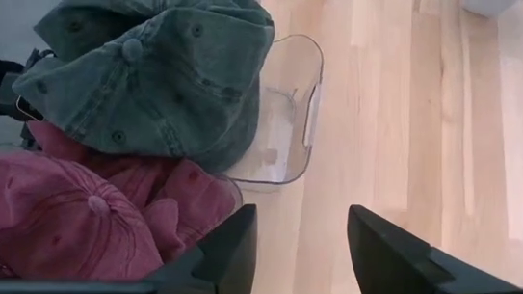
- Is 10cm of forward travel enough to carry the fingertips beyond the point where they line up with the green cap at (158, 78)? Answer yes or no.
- No.
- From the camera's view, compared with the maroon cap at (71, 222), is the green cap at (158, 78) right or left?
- Right.
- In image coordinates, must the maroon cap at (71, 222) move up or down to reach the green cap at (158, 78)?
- Up.
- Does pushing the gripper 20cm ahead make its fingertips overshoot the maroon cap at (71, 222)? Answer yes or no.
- Yes.
